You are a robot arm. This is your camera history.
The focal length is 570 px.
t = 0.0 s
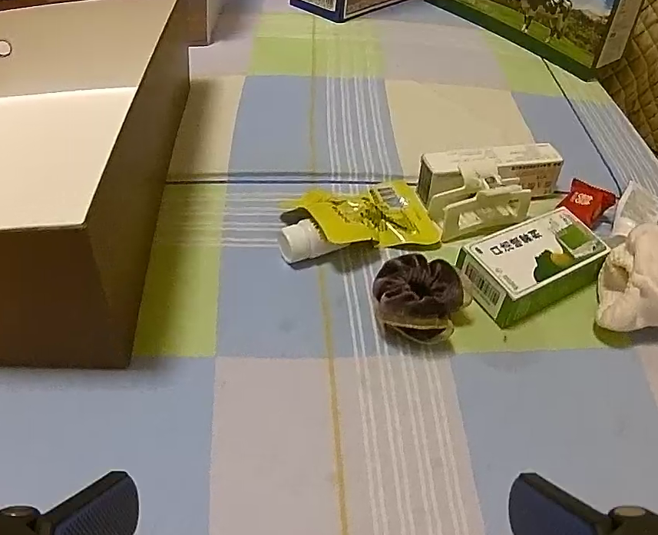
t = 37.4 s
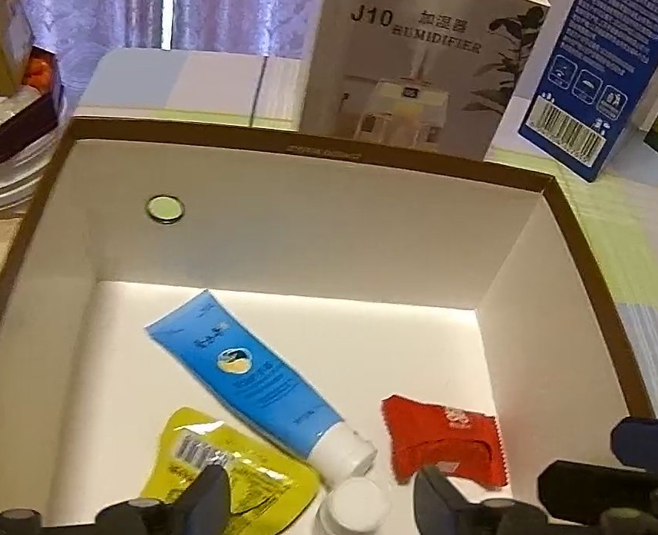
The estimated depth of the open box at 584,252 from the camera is 0.254 meters.
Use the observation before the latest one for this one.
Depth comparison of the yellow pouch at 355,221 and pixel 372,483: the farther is the yellow pouch at 355,221.
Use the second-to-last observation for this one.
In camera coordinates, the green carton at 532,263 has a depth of 0.381 meters.
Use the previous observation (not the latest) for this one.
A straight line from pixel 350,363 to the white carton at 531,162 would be 0.239 meters long.
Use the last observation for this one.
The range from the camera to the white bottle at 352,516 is 0.217 meters.
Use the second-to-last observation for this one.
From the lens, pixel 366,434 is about 0.314 meters away.
